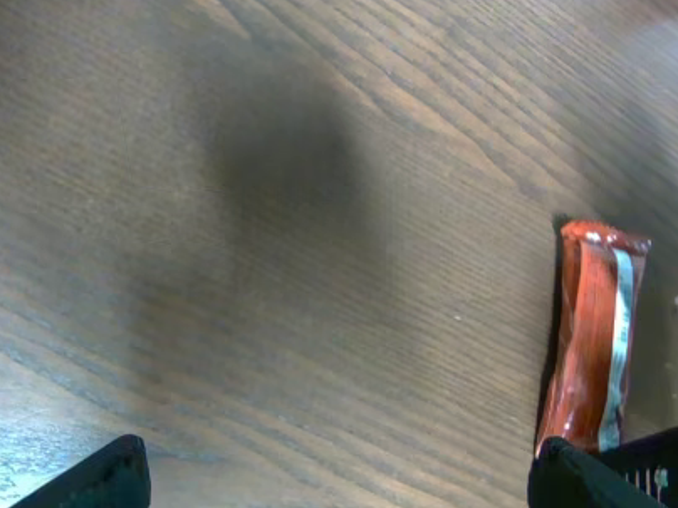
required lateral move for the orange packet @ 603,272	right
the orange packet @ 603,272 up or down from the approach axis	down
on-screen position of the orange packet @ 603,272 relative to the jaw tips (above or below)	above
